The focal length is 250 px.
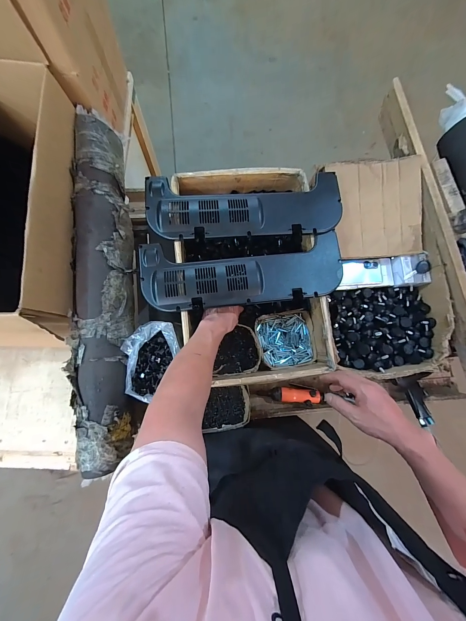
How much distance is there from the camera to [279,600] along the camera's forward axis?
18.9cm

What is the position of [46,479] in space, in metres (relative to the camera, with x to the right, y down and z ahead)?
(-0.947, 0.860, 1.287)

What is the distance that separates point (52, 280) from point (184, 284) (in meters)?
0.278

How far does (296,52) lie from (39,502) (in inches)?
121.41

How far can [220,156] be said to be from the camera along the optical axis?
155.3 centimetres

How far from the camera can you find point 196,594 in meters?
0.176

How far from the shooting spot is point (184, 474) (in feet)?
0.893

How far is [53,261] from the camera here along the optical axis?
0.545 metres

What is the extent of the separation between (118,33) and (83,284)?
7.462ft

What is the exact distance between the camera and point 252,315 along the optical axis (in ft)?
2.402

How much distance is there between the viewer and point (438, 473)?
14.91 inches

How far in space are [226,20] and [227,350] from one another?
2143mm

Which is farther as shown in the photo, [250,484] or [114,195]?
[114,195]

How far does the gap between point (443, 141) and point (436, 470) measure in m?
0.947

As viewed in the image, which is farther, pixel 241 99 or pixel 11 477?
pixel 241 99

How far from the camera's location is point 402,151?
736mm

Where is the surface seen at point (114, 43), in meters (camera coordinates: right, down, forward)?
(-0.351, -0.790, 0.751)

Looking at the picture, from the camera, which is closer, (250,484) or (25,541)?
(250,484)

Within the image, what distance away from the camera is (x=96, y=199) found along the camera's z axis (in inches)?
23.19

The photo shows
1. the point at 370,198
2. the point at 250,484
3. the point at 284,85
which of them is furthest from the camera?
the point at 284,85

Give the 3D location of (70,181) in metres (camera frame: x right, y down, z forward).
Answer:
(-0.387, -0.308, 0.607)

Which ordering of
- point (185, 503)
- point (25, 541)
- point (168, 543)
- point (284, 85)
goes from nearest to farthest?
point (168, 543) < point (185, 503) < point (25, 541) < point (284, 85)

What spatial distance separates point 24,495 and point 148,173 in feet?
5.642
